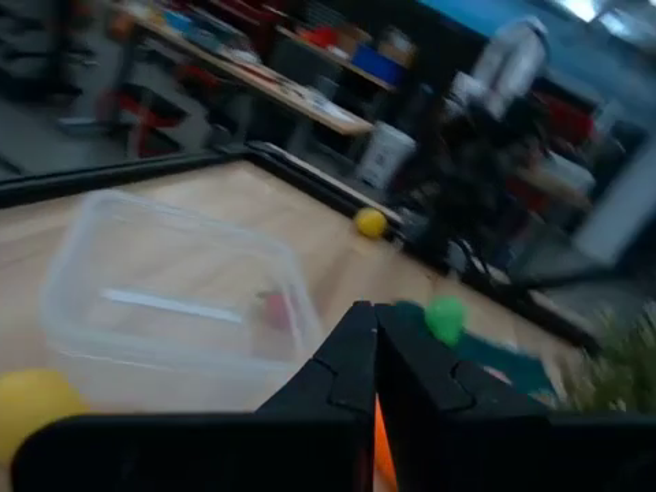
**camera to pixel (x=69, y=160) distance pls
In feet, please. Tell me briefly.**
The range from the camera to pixel (x=69, y=160) is 7.7 feet.

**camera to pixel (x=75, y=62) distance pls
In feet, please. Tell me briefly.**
The range from the camera to pixel (x=75, y=62) is 9.7 feet.

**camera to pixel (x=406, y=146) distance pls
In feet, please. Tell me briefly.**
The range from the camera to pixel (x=406, y=146) is 16.0 feet.

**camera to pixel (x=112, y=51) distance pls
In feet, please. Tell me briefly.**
The range from the camera to pixel (x=112, y=51) is 13.3 feet.

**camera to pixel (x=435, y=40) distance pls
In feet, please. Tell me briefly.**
The range from the camera to pixel (x=435, y=40) is 12.5 feet.

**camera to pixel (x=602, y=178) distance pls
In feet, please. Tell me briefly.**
The range from the camera to pixel (x=602, y=178) is 13.3 feet.

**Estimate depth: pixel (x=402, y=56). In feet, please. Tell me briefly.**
In this image, the depth of pixel (x=402, y=56) is roughly 12.8 feet.

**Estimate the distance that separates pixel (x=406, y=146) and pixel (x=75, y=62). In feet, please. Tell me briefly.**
distance from pixel (x=406, y=146) to pixel (x=75, y=62) is roughly 10.5 feet

